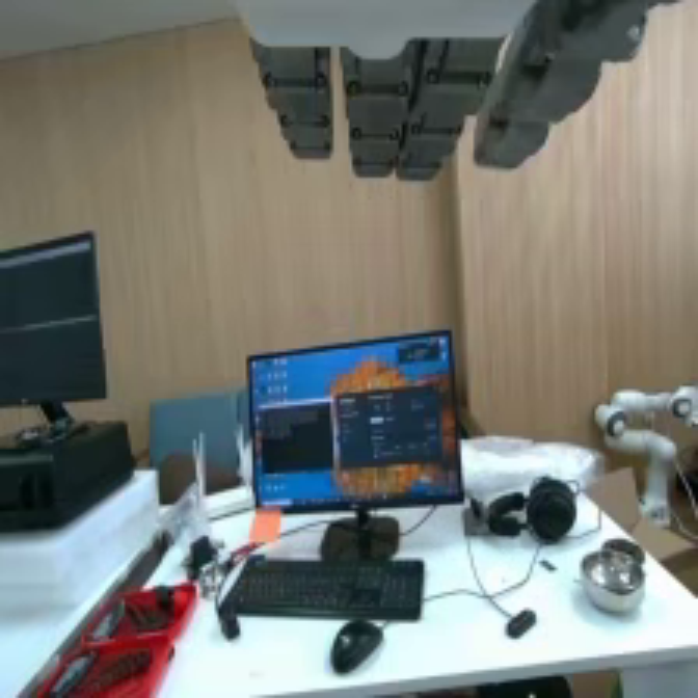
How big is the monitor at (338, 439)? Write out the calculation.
Real size: about 52.7 cm
Edge pixels: (254, 445), (456, 431)
Apparent size = sqrt((456 - 254)^2 + (445 - 431)^2) = 202 px
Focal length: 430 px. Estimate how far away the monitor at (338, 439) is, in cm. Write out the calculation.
Distance = focal length * real size / apparent size = 430 * 52.7 / 202 = 112.2 cm
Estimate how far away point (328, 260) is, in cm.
274.5
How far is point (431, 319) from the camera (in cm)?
274.1
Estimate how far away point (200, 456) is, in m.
1.389
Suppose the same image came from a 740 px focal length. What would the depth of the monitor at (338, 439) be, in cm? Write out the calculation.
Distance = focal length * real size / apparent size = 740 * 52.7 / 202 = 193.1 cm
